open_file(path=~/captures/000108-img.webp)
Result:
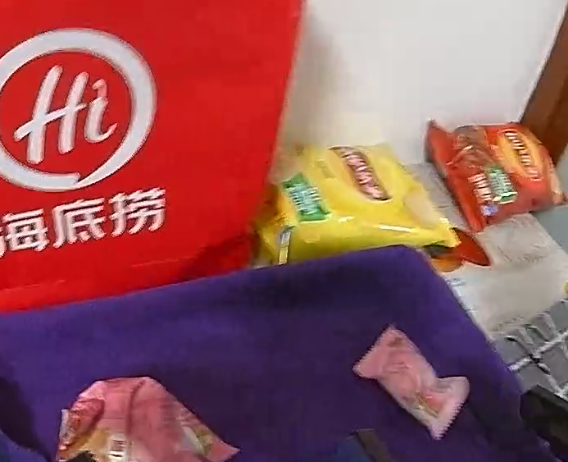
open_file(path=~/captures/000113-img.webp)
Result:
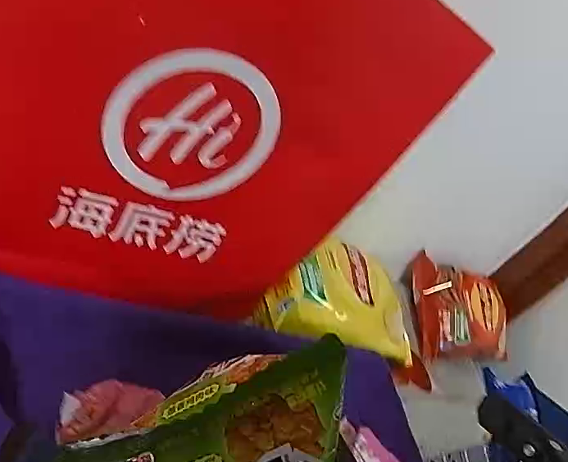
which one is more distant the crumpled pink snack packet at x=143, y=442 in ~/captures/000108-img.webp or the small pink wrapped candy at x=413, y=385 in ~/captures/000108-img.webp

It's the small pink wrapped candy.

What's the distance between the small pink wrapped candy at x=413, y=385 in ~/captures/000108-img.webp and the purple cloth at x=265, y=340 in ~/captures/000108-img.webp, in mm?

roughly 100 millimetres

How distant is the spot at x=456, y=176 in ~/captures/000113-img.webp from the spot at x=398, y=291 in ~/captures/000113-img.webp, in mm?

It's about 168 millimetres.

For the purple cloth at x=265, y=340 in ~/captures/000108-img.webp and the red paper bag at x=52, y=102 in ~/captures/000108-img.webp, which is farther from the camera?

The purple cloth is more distant.

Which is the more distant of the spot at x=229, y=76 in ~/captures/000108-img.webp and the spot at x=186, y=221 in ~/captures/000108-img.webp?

The spot at x=186, y=221 in ~/captures/000108-img.webp is the farther one.

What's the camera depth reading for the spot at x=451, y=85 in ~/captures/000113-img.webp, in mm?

The depth is 248 millimetres.

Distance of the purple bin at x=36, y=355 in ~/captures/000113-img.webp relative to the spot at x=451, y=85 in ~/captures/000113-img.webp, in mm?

That's roughly 273 millimetres.

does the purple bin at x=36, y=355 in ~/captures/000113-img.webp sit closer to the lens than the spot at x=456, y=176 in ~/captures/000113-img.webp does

yep

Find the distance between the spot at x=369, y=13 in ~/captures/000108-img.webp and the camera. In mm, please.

Roughly 397 millimetres.

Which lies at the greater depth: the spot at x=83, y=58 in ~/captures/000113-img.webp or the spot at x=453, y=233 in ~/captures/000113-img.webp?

Farther: the spot at x=453, y=233 in ~/captures/000113-img.webp

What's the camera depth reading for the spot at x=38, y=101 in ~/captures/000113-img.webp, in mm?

I'd say 192 millimetres.

